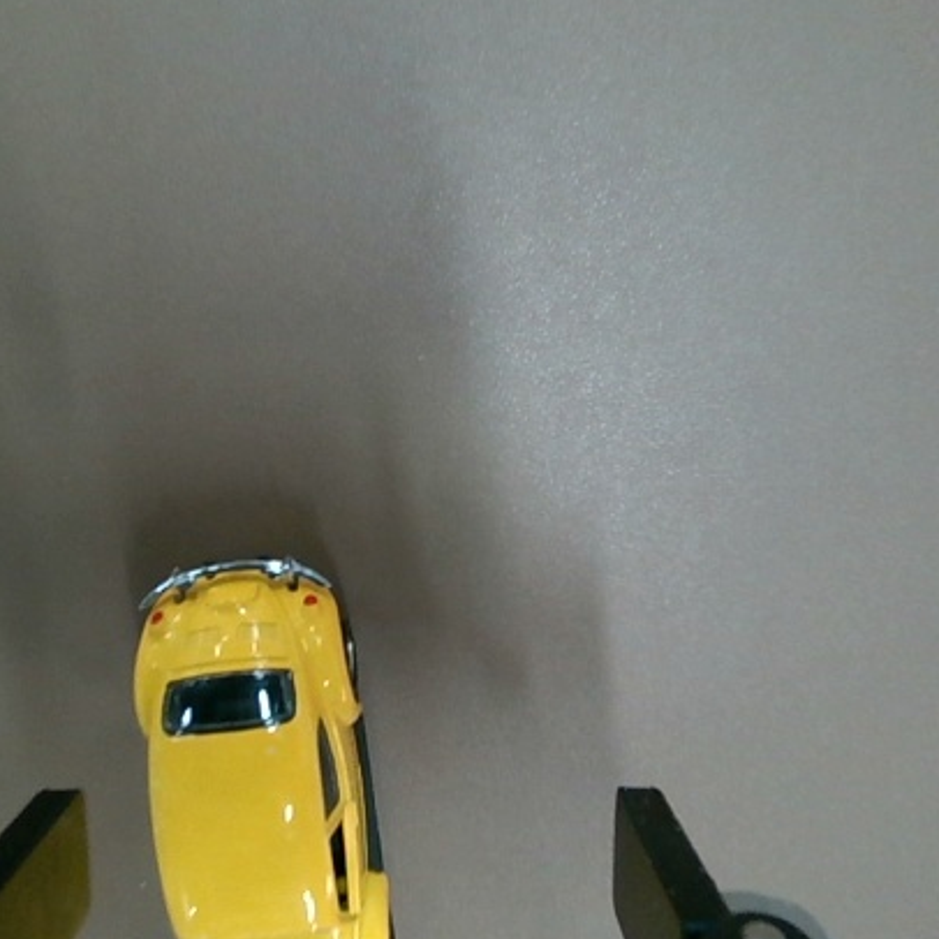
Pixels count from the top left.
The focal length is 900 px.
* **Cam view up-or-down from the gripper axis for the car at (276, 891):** down
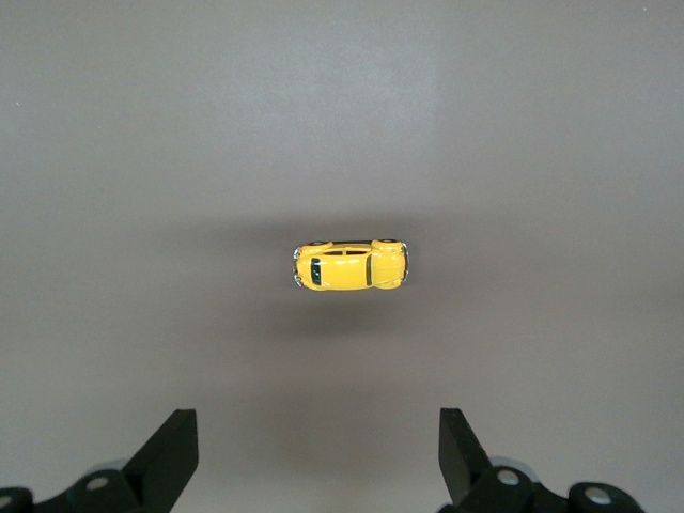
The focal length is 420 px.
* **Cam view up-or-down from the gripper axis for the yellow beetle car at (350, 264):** up
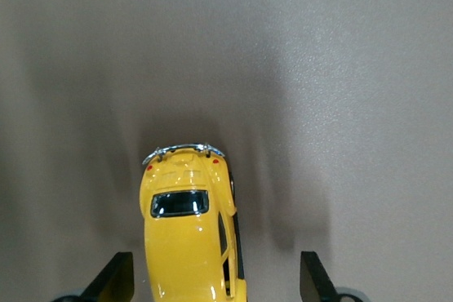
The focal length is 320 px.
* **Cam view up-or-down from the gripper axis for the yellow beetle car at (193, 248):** up
